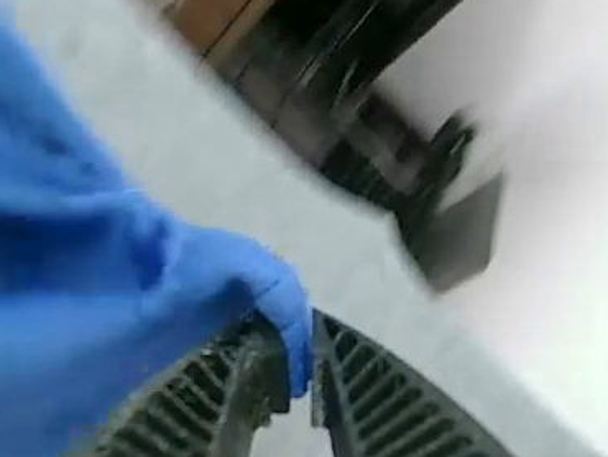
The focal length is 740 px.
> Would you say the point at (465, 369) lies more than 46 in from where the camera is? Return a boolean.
False
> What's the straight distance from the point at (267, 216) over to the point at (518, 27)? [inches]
They're about 46.2 in apart.
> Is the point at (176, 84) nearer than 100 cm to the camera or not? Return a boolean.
True
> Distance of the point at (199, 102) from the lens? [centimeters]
I'd say 57.5 cm.
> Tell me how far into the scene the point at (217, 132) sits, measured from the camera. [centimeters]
It's roughly 57.0 cm from the lens.
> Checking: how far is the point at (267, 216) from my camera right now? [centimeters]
Close to 55.3 cm.
